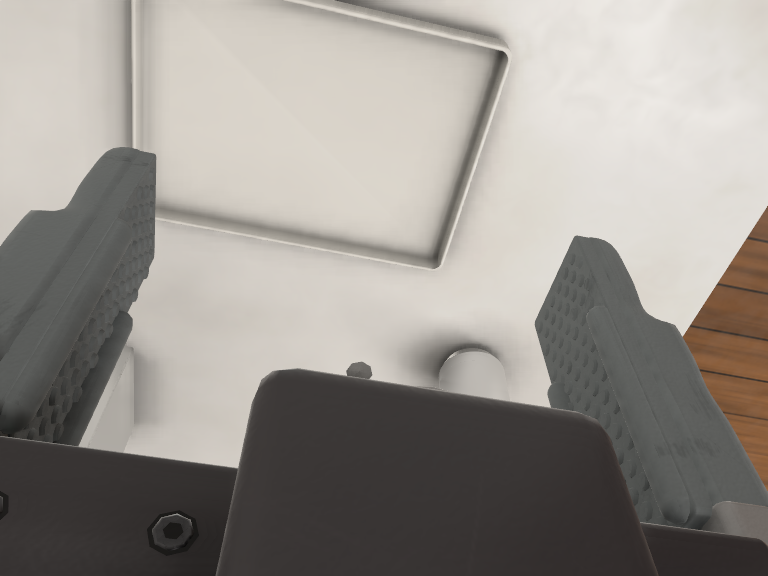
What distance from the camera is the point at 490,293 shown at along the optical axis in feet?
1.87

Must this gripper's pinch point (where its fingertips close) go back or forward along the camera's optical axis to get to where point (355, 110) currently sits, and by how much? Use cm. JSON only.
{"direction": "forward", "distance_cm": 31.1}

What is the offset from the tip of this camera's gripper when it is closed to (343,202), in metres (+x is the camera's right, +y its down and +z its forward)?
(-0.026, -0.056, 0.355)

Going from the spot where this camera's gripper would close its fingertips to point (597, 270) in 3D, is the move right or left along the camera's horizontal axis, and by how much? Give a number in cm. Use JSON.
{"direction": "right", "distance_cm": 5.1}

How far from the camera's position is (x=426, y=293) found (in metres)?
0.57

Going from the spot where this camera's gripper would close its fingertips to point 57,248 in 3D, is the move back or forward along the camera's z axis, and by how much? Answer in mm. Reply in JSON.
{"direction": "back", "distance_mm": 48}

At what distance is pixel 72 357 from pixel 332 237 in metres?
0.42

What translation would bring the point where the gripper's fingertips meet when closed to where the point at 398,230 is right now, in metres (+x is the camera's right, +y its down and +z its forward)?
(0.017, -0.035, 0.370)

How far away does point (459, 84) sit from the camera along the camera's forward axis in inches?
18.00

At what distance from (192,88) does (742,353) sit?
1.77 m

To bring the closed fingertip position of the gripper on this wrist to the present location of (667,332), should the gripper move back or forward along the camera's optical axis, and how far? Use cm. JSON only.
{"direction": "back", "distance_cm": 2.8}

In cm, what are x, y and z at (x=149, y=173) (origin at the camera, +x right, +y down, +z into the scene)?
(-4.9, -2.4, 14.0)

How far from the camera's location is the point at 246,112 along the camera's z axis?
1.543 feet

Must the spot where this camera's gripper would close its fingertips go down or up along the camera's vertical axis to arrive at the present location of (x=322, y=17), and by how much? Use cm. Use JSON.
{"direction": "up", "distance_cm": 16.4}

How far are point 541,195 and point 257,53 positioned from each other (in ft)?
0.76

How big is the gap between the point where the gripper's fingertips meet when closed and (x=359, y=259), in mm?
391

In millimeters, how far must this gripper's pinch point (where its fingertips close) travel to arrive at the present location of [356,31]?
320

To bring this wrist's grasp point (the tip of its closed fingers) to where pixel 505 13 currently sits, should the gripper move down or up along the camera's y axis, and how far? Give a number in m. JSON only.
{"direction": "up", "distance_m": 0.167}

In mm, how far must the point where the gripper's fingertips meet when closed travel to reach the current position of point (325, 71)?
326

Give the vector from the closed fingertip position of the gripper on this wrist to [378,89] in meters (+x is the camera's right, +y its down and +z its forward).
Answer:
(0.001, -0.126, 0.302)
